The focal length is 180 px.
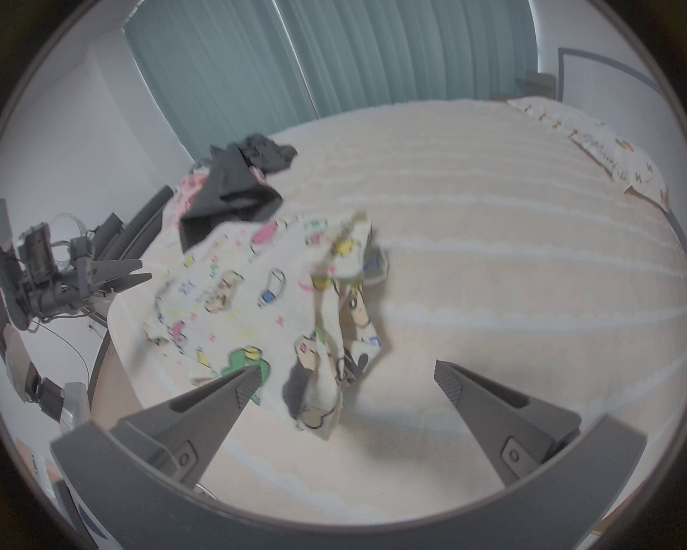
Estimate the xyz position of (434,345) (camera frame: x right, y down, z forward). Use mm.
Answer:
(66, 50, 122)

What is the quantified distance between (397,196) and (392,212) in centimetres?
3.6

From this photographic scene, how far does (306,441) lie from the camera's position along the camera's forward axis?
0.104 m

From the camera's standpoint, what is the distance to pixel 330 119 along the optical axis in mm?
852

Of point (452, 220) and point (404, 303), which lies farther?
point (452, 220)

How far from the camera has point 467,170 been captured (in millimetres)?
233

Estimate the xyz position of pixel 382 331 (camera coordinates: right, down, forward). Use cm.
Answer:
(3.0, 4.3, 13.8)

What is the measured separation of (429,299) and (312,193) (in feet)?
0.851

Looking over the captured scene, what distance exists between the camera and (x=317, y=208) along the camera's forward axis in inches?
10.52

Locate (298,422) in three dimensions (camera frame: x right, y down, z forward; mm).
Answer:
(-27, 89, 93)

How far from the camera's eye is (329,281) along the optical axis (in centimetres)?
12.5

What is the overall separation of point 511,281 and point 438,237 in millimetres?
82

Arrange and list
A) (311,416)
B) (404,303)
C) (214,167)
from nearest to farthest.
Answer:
1. (311,416)
2. (404,303)
3. (214,167)

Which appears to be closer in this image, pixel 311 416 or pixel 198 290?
pixel 311 416

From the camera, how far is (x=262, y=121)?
49.11 inches

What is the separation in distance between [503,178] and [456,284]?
0.220 meters

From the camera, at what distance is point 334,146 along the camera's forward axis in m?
0.447

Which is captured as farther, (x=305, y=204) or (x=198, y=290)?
(x=305, y=204)

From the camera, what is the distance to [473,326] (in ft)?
0.393

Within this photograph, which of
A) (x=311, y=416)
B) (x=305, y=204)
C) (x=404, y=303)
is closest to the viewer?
(x=311, y=416)

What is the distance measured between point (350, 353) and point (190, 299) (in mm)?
189

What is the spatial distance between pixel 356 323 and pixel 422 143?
414 millimetres

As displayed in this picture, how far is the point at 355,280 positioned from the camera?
5.03 inches
